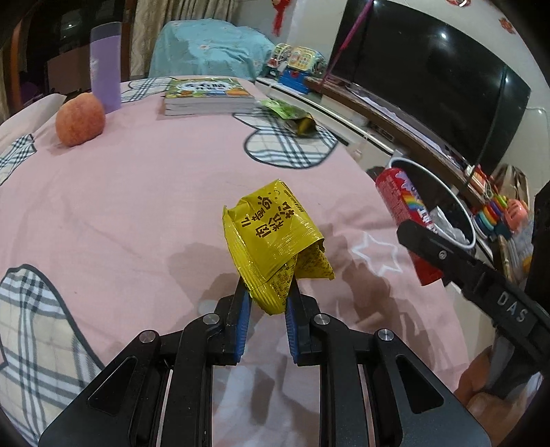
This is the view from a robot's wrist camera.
Given the point at (262,52) and the pink bedspread seen at (138,193), the farther one from the lens is the point at (262,52).
When the crumpled yellow snack wrapper seen at (272,241) and the point at (216,163) are compared by camera distance, the farther is the point at (216,163).
In this image, the depth of the point at (360,64) is roughly 91 cm.
The z-distance from the camera to the point at (429,153) is 78 cm.
The camera sees the point at (172,313) at a depth of 12 cm.
